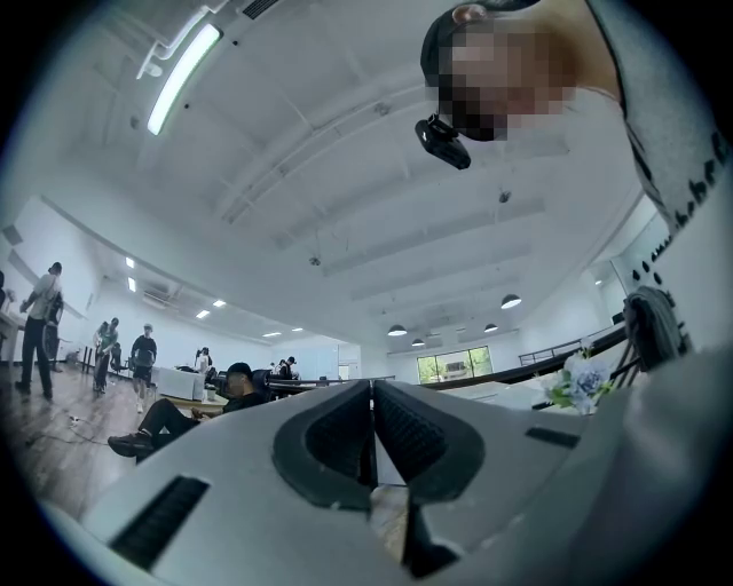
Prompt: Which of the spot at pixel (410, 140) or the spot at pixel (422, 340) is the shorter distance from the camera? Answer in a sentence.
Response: The spot at pixel (410, 140) is the nearer one.

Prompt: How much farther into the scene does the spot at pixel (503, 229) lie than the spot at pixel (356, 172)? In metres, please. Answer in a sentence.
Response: The spot at pixel (503, 229) is 0.84 meters farther back.

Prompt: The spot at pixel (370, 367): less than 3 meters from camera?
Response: no

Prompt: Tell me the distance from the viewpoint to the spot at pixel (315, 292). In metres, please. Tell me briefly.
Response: About 4.09 meters.

